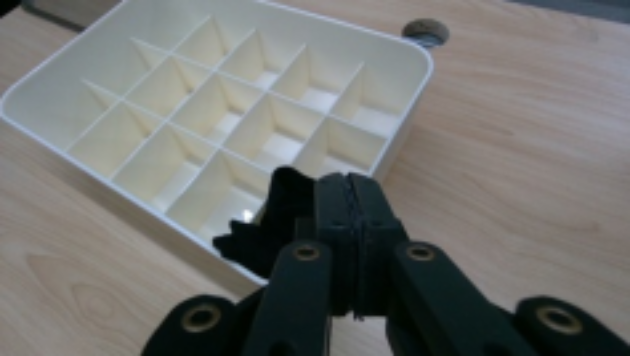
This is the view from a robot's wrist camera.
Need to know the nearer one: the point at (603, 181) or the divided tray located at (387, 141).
the divided tray located at (387, 141)
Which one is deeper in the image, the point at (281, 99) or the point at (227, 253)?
the point at (281, 99)
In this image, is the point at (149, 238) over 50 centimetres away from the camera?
nope
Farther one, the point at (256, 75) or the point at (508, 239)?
the point at (256, 75)
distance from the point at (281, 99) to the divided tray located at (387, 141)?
10.7 centimetres
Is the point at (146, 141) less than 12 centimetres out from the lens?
nope
